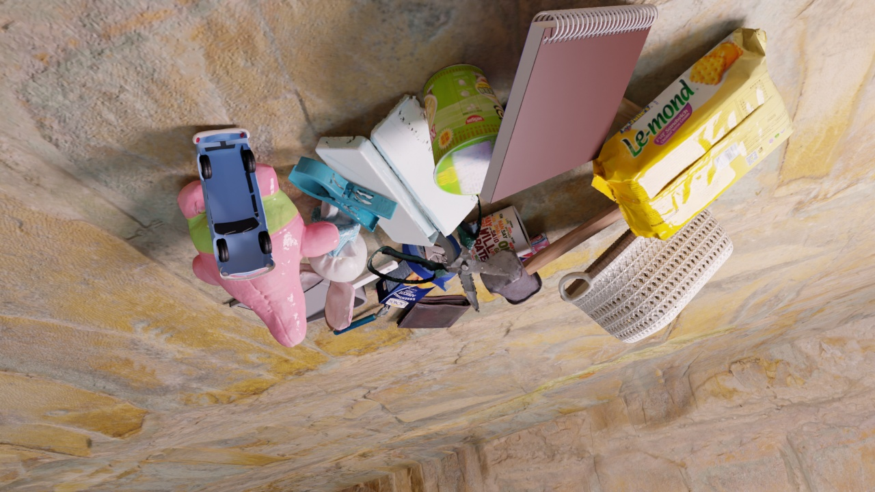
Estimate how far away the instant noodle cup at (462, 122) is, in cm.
64.4
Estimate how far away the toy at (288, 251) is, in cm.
74.2
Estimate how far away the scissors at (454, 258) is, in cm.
83.9
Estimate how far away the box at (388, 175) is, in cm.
73.5
